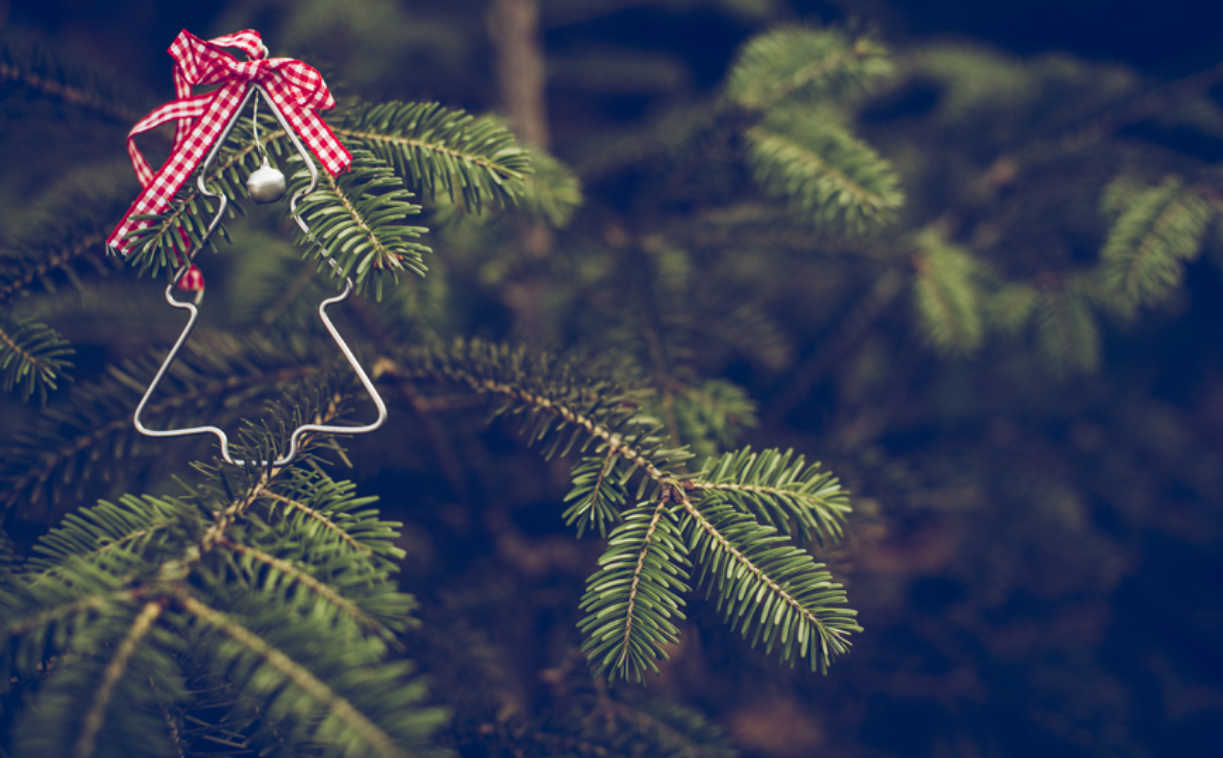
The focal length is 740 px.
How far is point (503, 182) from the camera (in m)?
0.23
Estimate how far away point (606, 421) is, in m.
0.24
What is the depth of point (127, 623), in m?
0.17
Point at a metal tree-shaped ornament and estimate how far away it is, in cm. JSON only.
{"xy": [264, 186], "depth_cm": 20.3}
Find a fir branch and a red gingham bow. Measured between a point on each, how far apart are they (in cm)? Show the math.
Fir branch: at (547, 402), depth ≈ 24.4 cm
Red gingham bow: at (219, 112), depth ≈ 22.3 cm
Difference across the image ≈ 13.1 cm
Depth difference = 24.4 - 22.3 = 2.1 cm
Distance = √(difference across the image² + depth difference²) = √(13.1² + 2.1²) = 13.3 cm
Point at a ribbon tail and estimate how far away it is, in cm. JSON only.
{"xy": [179, 164], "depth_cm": 21.9}
